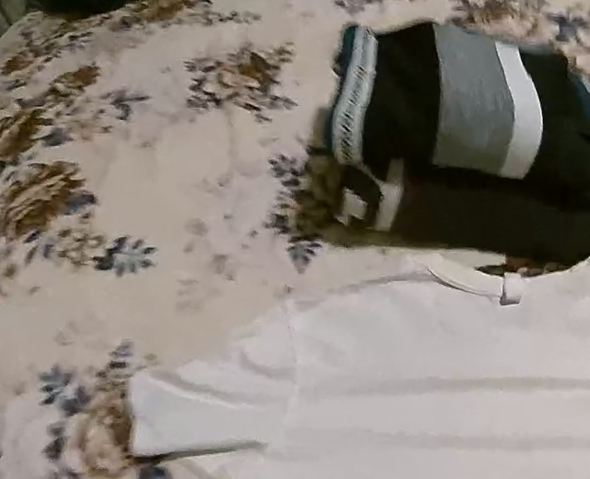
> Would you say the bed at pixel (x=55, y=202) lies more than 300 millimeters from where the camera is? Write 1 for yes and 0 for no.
1
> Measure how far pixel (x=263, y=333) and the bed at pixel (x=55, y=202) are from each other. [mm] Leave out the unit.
358
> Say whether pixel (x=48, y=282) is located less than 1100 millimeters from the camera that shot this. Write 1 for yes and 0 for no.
1
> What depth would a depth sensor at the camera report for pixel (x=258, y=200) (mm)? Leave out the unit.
566
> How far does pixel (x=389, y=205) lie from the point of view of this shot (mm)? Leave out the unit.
433
